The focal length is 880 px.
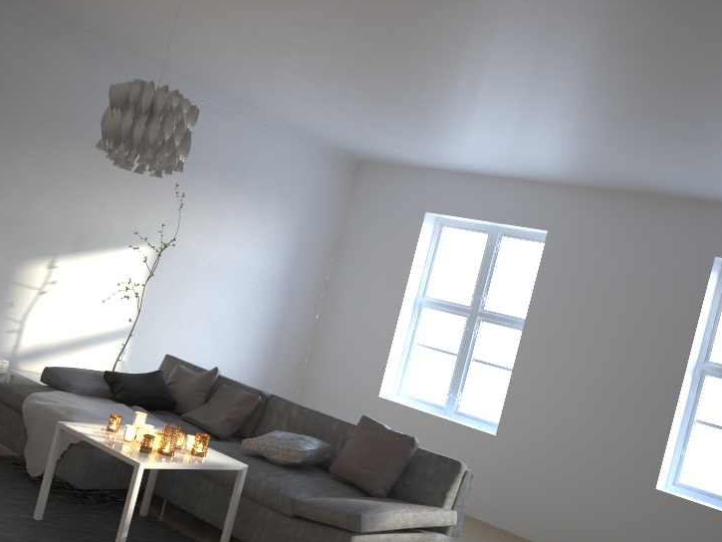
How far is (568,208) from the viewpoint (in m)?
7.21

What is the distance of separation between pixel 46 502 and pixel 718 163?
4333 mm

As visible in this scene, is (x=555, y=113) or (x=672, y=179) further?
(x=672, y=179)

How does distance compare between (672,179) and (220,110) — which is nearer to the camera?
(672,179)

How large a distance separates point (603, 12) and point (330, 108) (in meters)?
3.17

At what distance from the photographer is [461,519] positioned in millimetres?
4961

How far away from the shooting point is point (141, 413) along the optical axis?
14.2 feet

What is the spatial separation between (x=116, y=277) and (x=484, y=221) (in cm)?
313

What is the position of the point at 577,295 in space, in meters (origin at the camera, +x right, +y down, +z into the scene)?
(1.69, 0.19, 7.03)

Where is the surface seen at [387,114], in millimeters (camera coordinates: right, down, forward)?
(185, -1098, 6246)

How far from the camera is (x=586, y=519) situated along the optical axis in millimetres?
6655

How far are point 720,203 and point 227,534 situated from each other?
4276 mm

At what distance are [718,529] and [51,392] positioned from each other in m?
4.52

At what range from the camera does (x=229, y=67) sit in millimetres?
5989

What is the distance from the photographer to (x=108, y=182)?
6415 mm

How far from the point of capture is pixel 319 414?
17.9 feet

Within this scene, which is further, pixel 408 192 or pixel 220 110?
pixel 408 192

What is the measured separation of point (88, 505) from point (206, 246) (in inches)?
116

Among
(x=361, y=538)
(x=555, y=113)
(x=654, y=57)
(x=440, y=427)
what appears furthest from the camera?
(x=440, y=427)

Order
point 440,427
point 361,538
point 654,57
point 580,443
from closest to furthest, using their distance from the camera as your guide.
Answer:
point 654,57 < point 361,538 < point 580,443 < point 440,427

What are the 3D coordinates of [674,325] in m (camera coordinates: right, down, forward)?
(2.27, 0.40, 6.55)

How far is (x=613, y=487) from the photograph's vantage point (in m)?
6.58

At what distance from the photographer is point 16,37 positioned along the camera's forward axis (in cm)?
568
